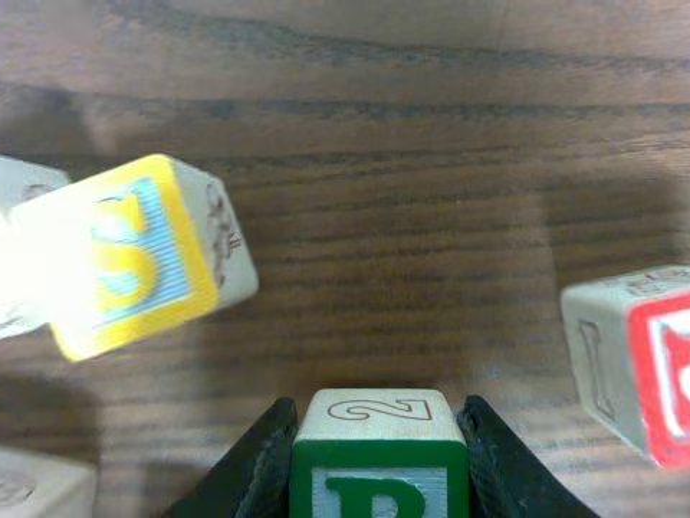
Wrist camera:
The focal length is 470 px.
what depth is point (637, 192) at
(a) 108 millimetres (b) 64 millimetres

(a) 108 millimetres

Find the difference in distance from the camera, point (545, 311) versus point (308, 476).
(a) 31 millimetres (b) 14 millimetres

(a) 31 millimetres

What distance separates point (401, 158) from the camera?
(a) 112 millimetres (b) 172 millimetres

(a) 112 millimetres

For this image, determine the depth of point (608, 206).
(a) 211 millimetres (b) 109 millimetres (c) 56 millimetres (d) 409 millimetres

(b) 109 millimetres

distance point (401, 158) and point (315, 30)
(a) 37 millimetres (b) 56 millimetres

(a) 37 millimetres

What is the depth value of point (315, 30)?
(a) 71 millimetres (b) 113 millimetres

(b) 113 millimetres

